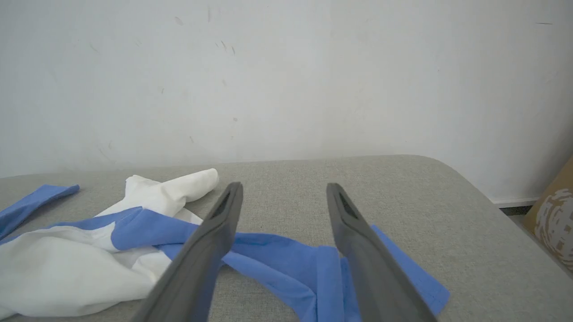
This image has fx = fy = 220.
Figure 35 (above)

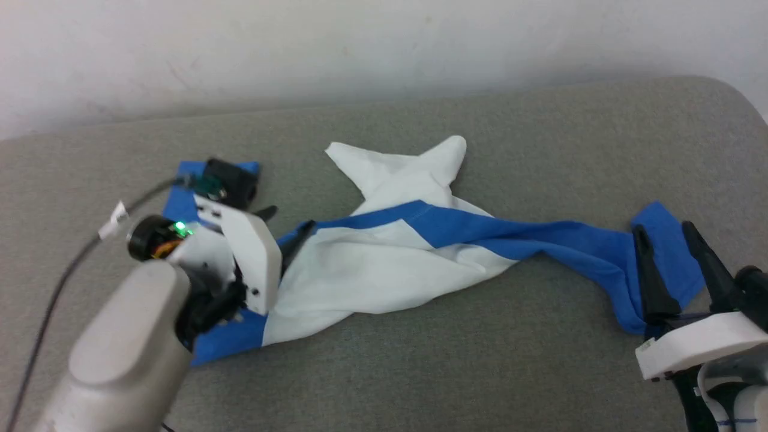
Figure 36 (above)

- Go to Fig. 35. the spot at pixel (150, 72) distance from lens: 48.3 cm
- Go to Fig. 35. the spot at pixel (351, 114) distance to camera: 53.7 cm
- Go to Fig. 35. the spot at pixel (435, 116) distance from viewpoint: 53.8 cm
